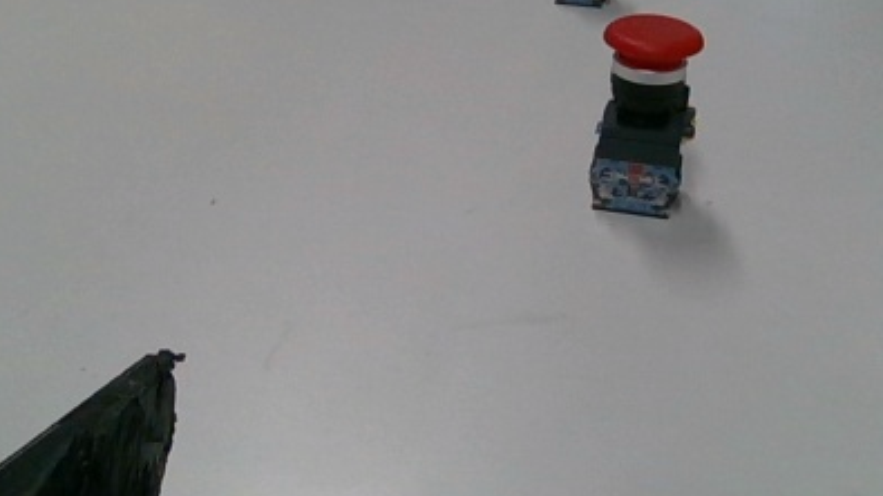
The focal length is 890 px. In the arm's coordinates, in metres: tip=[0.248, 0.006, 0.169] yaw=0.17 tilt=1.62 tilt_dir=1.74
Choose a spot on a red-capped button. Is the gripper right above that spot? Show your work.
Red-capped button: pixel (649, 112)
Going straight down, the gripper lands: below the image
Offset right in the image ≈ 0.062 m
Offset up in the image ≈ 0.239 m
Image right, in the arm's axes = (cos(yaw), sin(yaw)) = (cos(0.17), sin(0.17)) = (0.986, 0.169)
Image up, in the arm's axes = (-sin(yaw), cos(yaw)) = (-0.169, 0.986)
Move = offset right · image right + offset up · image up = 0.062 · (0.986, 0.169) + 0.239 · (-0.169, 0.986) = (0.021, 0.246) m
New position = tip + move = (0.248, 0.006) + (0.021, 0.246) = (0.269, 0.252) m
Distance to move = √(0.021² + 0.246²) = 0.247 m
Lined up (within 0.02 m)? 0.247 ≥ 0.02, so no
